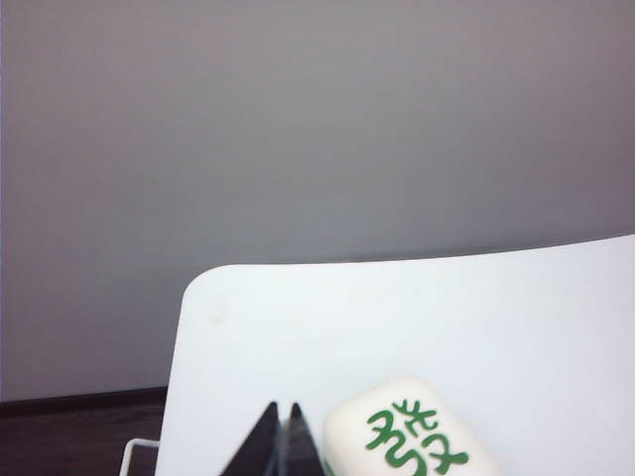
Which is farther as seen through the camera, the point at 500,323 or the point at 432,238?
the point at 432,238

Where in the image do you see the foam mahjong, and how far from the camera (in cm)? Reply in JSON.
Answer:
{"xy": [412, 440], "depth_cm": 27.0}

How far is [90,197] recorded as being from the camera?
2.659 feet

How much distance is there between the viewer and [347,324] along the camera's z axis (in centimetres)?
43.4

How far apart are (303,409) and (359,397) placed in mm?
74

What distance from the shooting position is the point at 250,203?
85.9cm

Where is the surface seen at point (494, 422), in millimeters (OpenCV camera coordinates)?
(129, 141, 347)

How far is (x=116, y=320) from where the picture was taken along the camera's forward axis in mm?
982

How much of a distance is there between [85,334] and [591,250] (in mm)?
977

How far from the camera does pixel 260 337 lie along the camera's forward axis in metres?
0.42

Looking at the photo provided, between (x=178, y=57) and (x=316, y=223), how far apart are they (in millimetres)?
383

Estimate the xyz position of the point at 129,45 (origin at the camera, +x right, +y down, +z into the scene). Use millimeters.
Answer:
(-295, -292, 681)

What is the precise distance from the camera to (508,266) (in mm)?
509

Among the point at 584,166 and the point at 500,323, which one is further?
the point at 584,166

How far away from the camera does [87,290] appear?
0.92 meters

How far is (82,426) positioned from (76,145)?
0.71m

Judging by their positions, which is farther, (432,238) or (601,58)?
(432,238)

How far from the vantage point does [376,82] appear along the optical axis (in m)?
0.76
